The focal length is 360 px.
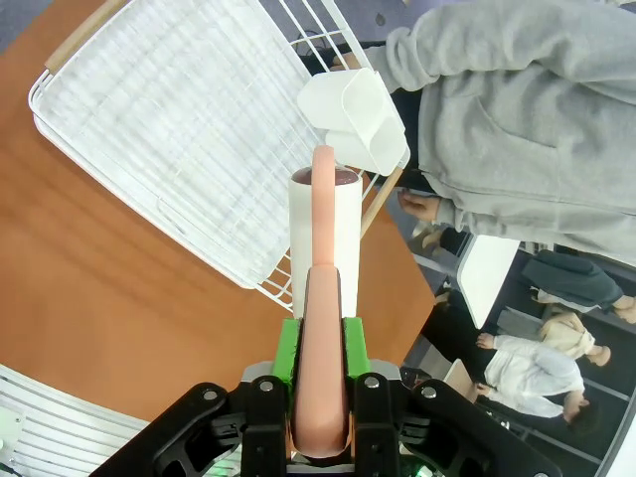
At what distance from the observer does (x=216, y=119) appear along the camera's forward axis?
44.1 centimetres

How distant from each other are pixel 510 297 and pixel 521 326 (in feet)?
1.042

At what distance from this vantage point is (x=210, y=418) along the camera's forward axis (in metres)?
0.092

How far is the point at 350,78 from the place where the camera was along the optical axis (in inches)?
16.01

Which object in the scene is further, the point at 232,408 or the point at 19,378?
the point at 19,378

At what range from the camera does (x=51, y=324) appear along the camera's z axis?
1.153 feet

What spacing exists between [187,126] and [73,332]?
0.301 m

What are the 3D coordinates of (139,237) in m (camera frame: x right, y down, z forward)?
(-0.221, -0.009, 0.414)

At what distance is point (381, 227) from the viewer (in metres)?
0.771

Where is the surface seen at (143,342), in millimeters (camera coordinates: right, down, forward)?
(-244, 138, 454)

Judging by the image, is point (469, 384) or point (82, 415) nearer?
point (82, 415)

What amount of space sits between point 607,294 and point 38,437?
8.223ft

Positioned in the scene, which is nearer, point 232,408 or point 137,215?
point 232,408

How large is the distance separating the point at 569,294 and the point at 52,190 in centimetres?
232.9

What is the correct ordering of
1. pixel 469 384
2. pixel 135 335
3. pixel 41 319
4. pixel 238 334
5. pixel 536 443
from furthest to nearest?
pixel 536 443 > pixel 469 384 > pixel 238 334 > pixel 135 335 > pixel 41 319

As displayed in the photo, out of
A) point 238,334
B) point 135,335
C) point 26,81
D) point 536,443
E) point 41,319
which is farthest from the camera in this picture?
point 536,443

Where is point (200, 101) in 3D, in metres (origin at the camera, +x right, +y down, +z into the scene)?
(-0.148, -0.180, 0.417)

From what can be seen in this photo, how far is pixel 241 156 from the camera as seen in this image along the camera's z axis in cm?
48.4

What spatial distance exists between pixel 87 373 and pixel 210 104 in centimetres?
39.7

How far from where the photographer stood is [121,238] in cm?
39.6

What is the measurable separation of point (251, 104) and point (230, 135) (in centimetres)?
5.5

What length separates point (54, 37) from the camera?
0.264 m

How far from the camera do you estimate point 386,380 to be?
107 mm
